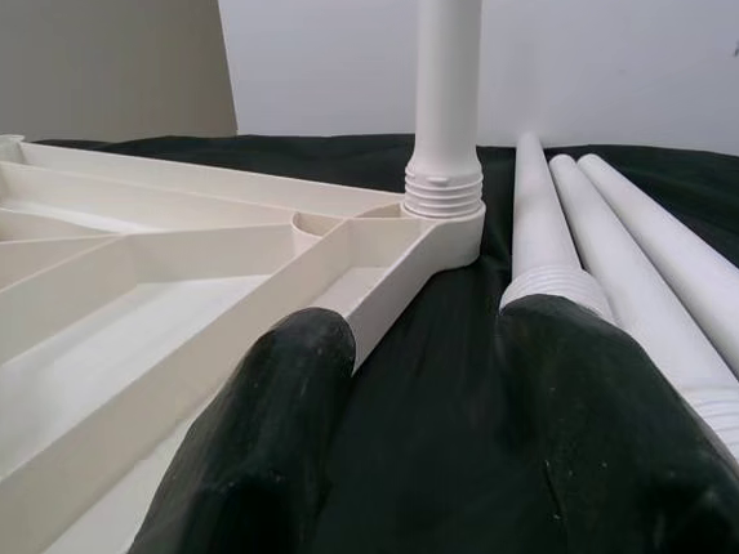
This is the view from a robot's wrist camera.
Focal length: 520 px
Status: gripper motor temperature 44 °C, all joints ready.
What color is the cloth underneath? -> Dark green, almost black
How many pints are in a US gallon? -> There are 8 pints in a US gallon.
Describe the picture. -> Two dark gripper fingers reach toward a ribbed white plastic panel with a white tube standing in its corner, while three more white tubes lie on a dark cloth to the right.
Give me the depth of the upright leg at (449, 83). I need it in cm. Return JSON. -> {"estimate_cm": 23.9}
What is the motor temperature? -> 44 °C
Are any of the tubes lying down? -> Yes, on the dark cloth
